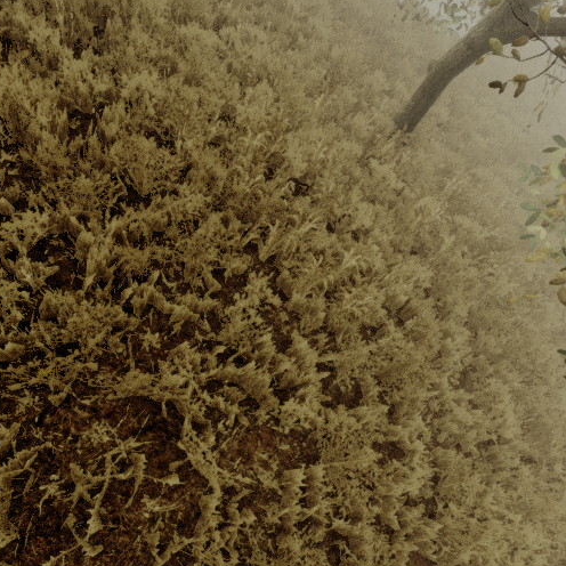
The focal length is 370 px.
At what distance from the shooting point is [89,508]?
255cm

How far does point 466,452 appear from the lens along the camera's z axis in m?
4.28

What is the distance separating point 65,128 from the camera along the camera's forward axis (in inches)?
156

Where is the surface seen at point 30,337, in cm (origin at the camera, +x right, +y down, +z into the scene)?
(-190, 42, 278)

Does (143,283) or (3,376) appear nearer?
(3,376)

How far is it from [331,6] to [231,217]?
7.19 m

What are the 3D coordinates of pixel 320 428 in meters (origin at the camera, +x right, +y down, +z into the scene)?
(0.35, 1.38, 3.37)

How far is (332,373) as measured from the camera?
4.03m

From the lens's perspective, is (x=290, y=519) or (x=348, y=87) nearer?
(x=290, y=519)

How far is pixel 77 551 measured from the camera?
2401mm

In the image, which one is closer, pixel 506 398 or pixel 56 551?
pixel 56 551

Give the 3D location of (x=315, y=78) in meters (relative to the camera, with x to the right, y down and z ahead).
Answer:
(0.59, -3.61, 6.70)

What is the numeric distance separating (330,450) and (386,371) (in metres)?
1.27

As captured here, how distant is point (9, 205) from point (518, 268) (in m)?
7.24

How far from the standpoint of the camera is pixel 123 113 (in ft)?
13.9

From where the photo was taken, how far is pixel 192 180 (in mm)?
4323

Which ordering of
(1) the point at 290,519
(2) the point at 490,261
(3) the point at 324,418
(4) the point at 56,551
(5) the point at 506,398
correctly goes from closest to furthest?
1. (4) the point at 56,551
2. (1) the point at 290,519
3. (3) the point at 324,418
4. (5) the point at 506,398
5. (2) the point at 490,261

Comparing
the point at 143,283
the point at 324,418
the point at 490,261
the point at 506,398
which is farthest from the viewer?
the point at 490,261

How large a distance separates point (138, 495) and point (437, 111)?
8.90 m

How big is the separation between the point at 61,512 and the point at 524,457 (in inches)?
209

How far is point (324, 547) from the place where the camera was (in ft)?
10.0

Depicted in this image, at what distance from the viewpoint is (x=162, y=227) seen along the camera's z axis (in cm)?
394

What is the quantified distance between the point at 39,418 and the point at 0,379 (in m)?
0.41
